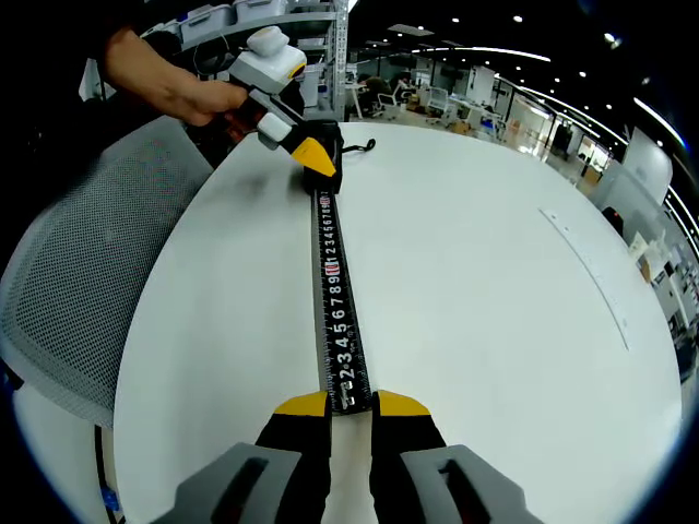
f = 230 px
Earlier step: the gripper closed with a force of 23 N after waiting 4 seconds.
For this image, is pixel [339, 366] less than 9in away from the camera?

yes

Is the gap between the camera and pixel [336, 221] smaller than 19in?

yes

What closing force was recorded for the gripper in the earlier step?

The recorded closing force was 23 N.

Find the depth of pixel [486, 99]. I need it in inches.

The camera is 122.0in from pixel [486, 99].

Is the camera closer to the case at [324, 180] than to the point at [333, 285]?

no

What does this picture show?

A gripper holds the end of a black tape measure stretched across a white table, while a person's hand works another gripper at the far end.

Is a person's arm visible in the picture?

Yes, at the upper left.

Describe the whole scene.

A black tape measure with white markings is pulled out across a white table, between a gripper with yellow tips in front and another handheld device at the far end. A grey mesh seat is on the left and a metal shelf with bins stands behind the table. The background is an office with desks, chairs and bright strip lights on a dark ceiling.

